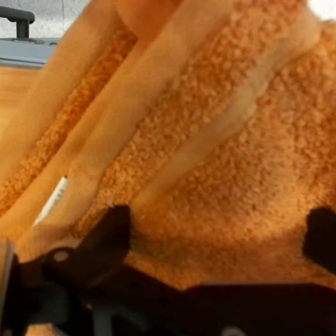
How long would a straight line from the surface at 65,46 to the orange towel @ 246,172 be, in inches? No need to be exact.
3
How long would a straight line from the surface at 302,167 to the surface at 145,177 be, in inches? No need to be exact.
2
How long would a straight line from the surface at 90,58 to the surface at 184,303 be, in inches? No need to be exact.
4
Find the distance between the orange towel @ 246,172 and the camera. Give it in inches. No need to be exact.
5
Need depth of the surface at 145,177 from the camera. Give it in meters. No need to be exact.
0.13
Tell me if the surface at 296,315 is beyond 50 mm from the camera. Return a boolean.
true
